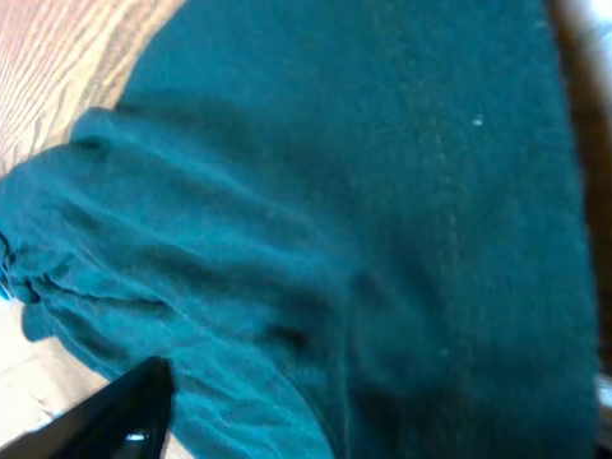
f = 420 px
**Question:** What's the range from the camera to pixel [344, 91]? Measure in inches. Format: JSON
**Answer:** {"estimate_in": 3.4}

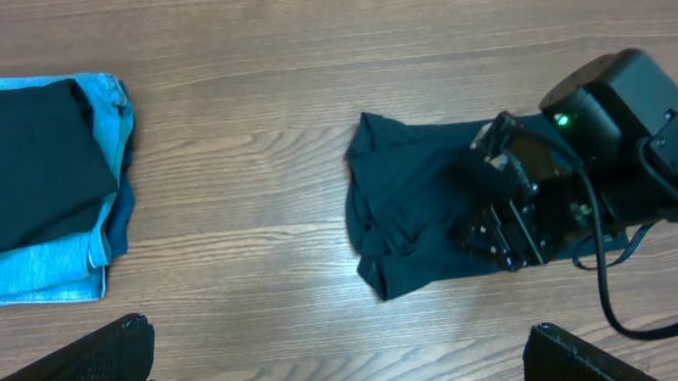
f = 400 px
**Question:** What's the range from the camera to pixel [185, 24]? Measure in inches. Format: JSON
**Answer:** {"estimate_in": 21.8}

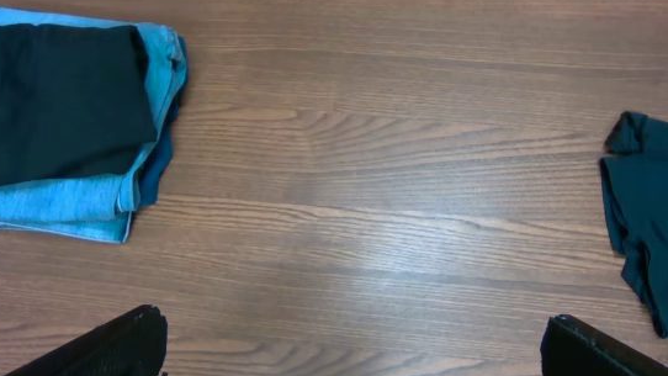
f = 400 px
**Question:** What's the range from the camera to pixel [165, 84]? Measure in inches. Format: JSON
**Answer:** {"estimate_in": 17.9}

